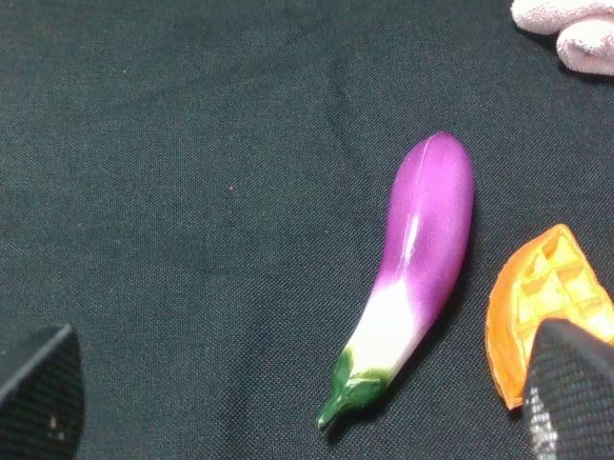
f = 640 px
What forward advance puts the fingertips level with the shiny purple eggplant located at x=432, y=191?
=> Roughly 0.240 m.
